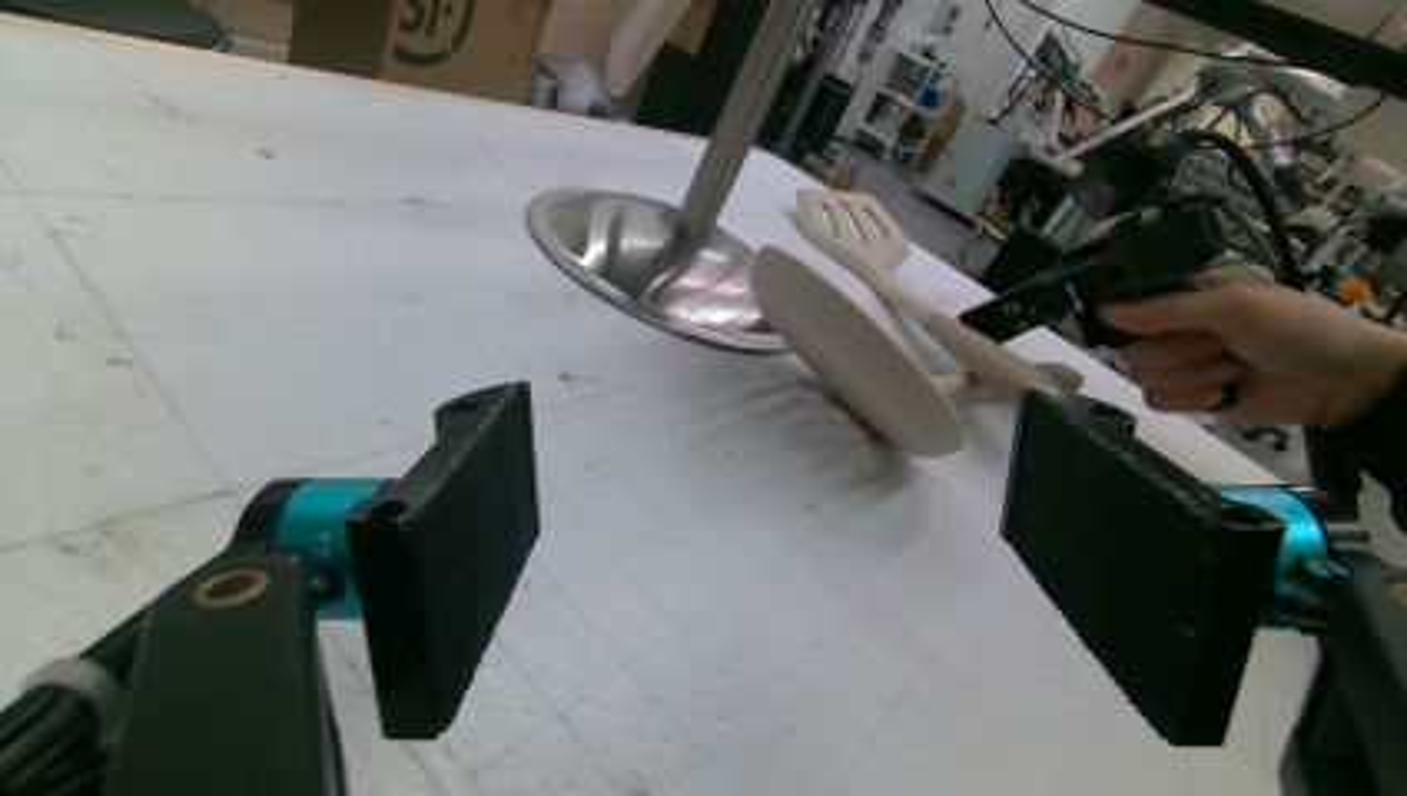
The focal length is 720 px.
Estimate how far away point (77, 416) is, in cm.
14.9
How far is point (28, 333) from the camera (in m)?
0.16
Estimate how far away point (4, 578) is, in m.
0.12
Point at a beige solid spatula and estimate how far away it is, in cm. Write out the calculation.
Location: (861, 363)
Edge pixels: (752, 286), (965, 433)
Size in pixels = √((965 − 752)² + (433 − 286)²) = 259 px
Physical size ≈ 8.6 cm
Depth = focal length × physical size ÷ size in pixels = 720 × 8.6 ÷ 259 = 23.9 cm
